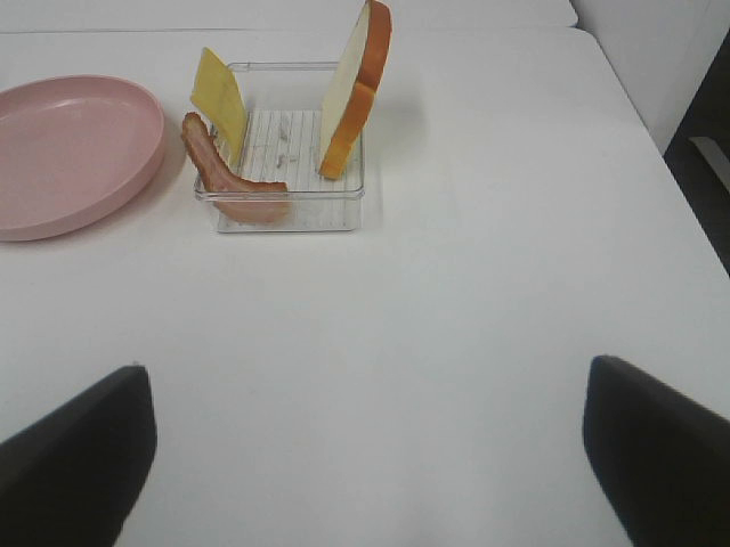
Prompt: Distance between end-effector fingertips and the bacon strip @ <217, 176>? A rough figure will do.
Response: about 0.37m

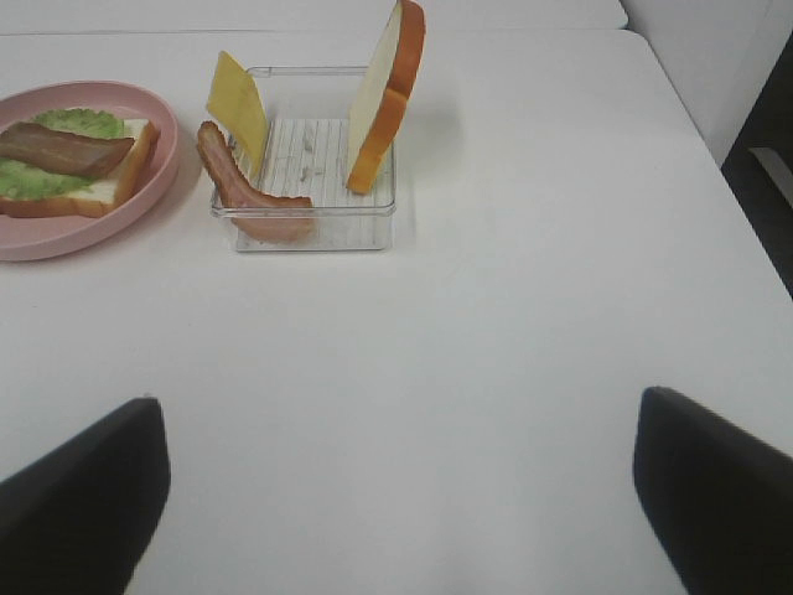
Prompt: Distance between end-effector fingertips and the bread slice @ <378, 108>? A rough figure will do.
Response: about 0.36m

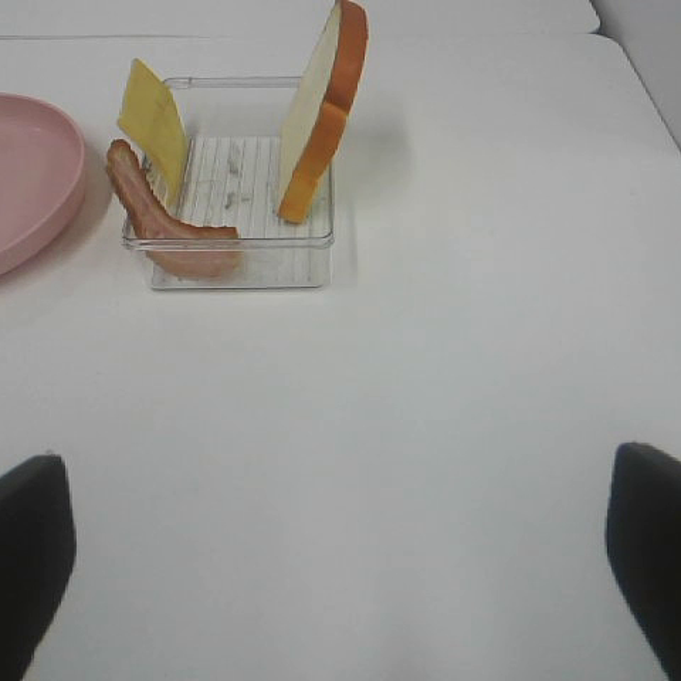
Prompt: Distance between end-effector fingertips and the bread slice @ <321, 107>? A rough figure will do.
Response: about 0.36m

